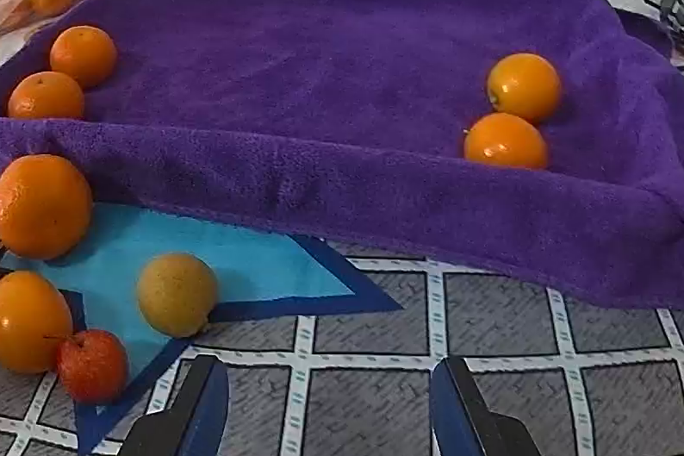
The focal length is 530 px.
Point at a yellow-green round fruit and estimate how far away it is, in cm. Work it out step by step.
Location: (177, 293)
Opposite edges: (161, 333), (191, 254)
Size in the image = √((191 - 161)² + (333 - 254)²) = 85 px
Actual size ≈ 2.7 cm
Depth = focal length × actual size / size in the image = 530 × 2.7 / 85 = 16.8 cm
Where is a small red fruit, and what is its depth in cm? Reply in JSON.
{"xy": [93, 364], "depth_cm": 14.3}
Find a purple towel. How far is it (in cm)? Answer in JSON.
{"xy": [345, 79], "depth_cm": 26.4}
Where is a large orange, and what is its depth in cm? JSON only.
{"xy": [41, 204], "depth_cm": 17.8}
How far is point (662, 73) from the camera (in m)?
0.205
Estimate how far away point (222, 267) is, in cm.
19.0
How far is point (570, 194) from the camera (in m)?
0.157
